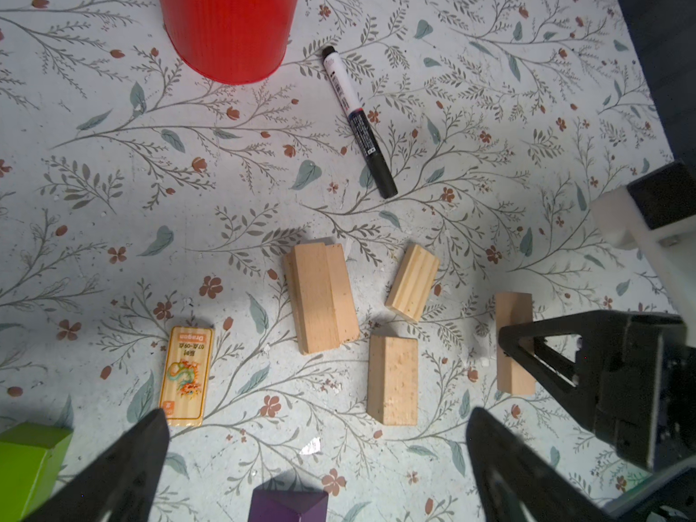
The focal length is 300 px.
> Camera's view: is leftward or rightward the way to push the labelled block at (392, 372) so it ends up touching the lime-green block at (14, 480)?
Leftward.
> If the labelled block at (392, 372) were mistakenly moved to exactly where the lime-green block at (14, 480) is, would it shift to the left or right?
Left.
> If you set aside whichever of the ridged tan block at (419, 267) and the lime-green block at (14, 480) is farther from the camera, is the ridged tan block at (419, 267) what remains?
No.
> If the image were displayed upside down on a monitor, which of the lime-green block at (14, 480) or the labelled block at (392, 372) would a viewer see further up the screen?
The lime-green block.
